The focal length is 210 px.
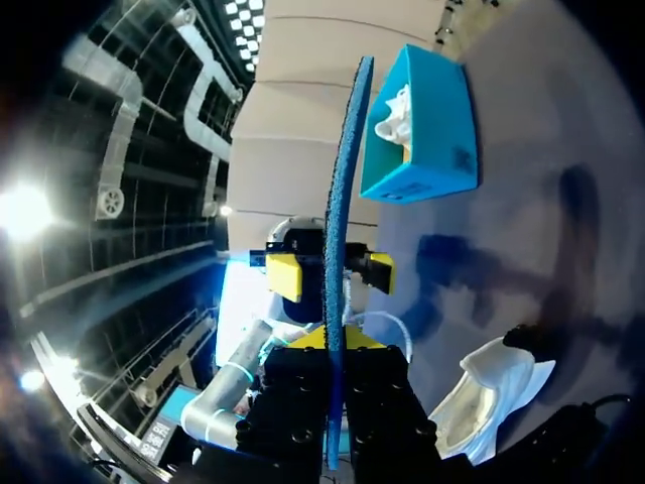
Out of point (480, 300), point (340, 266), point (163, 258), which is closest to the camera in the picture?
point (340, 266)

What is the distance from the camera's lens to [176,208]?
13.022 feet

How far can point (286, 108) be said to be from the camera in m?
1.592

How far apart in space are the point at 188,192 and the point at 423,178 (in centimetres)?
566.9

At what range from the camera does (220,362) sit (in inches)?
59.78

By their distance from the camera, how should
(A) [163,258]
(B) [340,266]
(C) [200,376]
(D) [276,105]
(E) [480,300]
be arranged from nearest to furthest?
1. (B) [340,266]
2. (E) [480,300]
3. (D) [276,105]
4. (A) [163,258]
5. (C) [200,376]

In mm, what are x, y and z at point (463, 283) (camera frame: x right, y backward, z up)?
(226, -330, -64)

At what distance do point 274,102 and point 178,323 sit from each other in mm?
5771

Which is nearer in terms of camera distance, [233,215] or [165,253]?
[233,215]

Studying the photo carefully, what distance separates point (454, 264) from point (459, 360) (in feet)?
0.599

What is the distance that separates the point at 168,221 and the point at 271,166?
3.969 metres

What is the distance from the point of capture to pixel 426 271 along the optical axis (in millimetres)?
467

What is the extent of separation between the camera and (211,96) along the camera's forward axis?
3.609 metres

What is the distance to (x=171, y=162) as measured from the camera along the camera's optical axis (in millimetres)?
3384

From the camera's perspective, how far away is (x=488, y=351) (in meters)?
0.148

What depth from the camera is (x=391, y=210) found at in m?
0.745

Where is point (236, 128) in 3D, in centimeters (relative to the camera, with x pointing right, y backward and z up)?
(-89.0, -150.5, 105.5)

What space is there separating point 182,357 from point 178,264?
278.9 centimetres

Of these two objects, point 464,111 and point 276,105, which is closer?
point 464,111

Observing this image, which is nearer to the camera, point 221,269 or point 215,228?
point 215,228

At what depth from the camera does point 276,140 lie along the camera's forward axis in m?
1.578

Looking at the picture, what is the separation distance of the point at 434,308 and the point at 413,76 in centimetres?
46.4

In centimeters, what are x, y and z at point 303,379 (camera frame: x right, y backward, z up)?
(-1.3, -7.1, -5.1)
